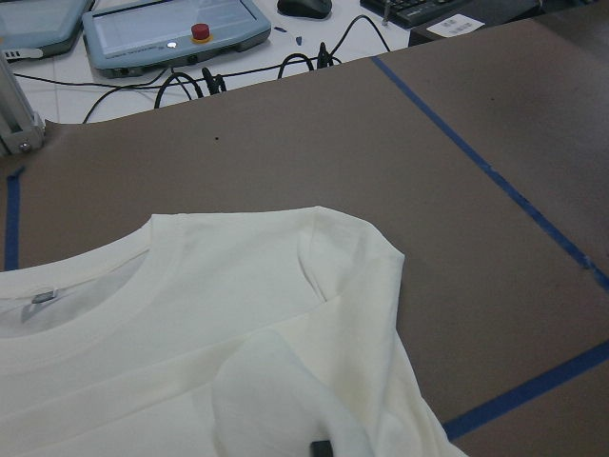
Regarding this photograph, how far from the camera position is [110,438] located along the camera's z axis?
25.5 centimetres

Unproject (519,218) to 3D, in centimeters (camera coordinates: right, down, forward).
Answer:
(17.5, -1.0, 36.1)

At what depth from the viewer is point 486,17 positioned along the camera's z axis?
26.56 inches

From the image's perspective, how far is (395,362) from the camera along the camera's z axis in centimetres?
28.2

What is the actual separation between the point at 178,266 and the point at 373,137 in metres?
0.225

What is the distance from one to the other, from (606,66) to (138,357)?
583mm

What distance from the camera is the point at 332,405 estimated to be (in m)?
0.201

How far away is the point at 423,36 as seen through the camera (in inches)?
25.07

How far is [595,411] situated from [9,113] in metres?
0.502

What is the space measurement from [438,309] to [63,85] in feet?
2.262

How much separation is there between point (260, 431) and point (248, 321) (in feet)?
0.332

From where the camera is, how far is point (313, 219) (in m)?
0.359

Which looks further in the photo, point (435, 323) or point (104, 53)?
point (104, 53)

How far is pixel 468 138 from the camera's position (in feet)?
1.413

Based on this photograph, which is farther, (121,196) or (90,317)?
(121,196)

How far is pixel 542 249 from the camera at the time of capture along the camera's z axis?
339 mm

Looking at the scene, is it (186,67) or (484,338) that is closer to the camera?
(484,338)

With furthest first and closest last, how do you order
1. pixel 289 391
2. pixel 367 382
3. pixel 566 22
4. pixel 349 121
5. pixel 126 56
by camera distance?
pixel 126 56, pixel 566 22, pixel 349 121, pixel 367 382, pixel 289 391

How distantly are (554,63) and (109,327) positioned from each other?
547mm

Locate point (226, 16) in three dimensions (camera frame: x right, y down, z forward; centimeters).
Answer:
(-13.7, -37.7, 77.7)

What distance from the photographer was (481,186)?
0.387m

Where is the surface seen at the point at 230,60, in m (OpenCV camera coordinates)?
(-0.125, -0.287, 0.746)

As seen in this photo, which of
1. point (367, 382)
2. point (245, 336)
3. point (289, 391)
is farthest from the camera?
point (245, 336)
